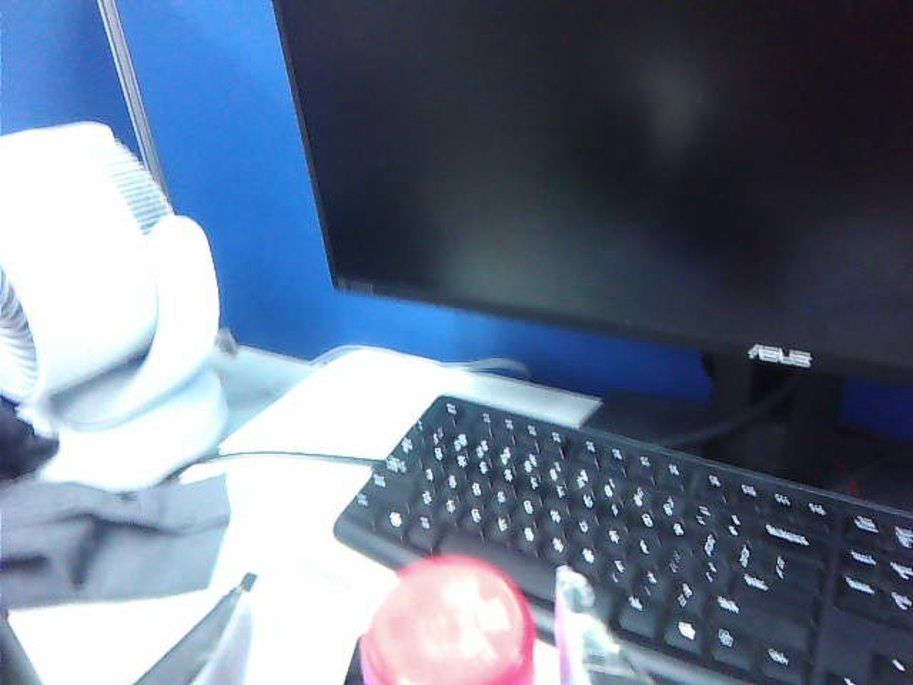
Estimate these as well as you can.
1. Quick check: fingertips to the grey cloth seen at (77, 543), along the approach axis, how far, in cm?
22.0
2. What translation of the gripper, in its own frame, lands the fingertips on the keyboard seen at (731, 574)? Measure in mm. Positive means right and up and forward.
(+154, -220, +183)
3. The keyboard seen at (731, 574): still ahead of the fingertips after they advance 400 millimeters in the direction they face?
no
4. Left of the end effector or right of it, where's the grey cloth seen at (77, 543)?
left
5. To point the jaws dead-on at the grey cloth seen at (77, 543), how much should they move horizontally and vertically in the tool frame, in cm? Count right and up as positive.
(-24.3, -24.7)
